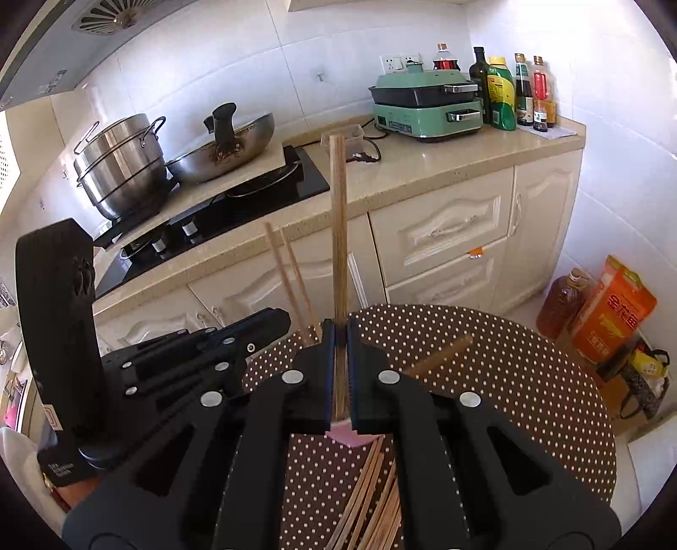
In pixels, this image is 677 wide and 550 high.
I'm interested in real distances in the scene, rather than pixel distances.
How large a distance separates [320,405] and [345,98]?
3.333 feet

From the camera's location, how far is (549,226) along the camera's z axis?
68.9 centimetres

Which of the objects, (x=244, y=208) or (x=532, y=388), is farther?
(x=244, y=208)

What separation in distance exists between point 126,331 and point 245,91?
0.86 m

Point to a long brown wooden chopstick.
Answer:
(337, 220)

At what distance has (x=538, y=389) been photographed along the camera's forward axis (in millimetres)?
216

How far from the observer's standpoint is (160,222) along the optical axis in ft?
1.68

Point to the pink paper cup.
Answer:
[347,436]

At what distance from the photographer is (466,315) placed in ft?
1.08

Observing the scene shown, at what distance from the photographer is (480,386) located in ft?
0.82

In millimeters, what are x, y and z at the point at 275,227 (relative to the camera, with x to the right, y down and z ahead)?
(-117, -62, 461)

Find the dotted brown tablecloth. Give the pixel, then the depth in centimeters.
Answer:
(508, 380), 24.0 centimeters

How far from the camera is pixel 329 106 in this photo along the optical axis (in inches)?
33.56

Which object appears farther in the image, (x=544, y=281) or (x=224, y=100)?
(x=544, y=281)

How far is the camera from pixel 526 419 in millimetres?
196

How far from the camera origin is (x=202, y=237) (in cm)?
51.5

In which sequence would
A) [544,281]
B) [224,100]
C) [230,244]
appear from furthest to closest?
1. [544,281]
2. [224,100]
3. [230,244]

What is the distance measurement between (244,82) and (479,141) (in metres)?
0.79

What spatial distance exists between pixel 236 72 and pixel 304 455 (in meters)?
1.05

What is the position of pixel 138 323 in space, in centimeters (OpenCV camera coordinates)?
(-50.8, 15.7, 50.2)
